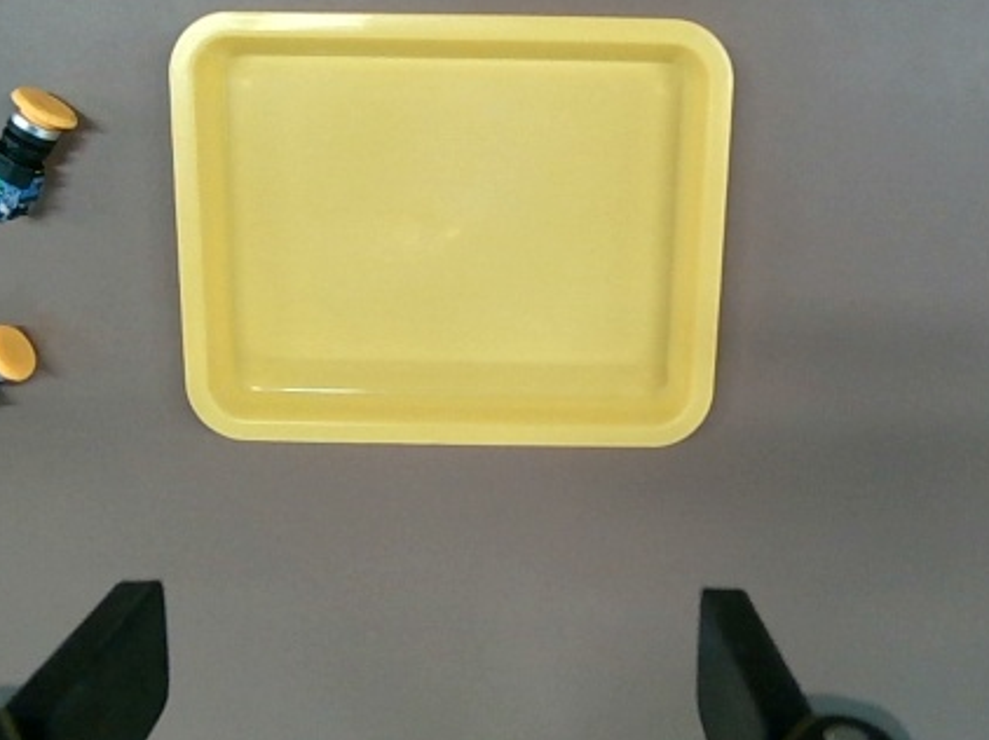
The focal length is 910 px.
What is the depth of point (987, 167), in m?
0.575
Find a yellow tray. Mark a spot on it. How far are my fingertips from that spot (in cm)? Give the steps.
Where the fingertips would meet: pixel (442, 607), depth ≈ 16.4 cm
Yellow tray: pixel (453, 221), depth ≈ 58.2 cm
Forward = object depth − fingertip depth = 58.2 − 16.4 = 41.8 cm
Right of the fingertips ≈ -2.1 cm
Down from the fingertips ≈ -9.6 cm
Distance = √(forward² + right² + down²) = √(41.8² + (-2.1)² + (-9.6)²) = 42.9 cm
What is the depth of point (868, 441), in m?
0.610
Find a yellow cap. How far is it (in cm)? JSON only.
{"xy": [10, 354], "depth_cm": 58.2}
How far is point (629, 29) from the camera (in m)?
0.541
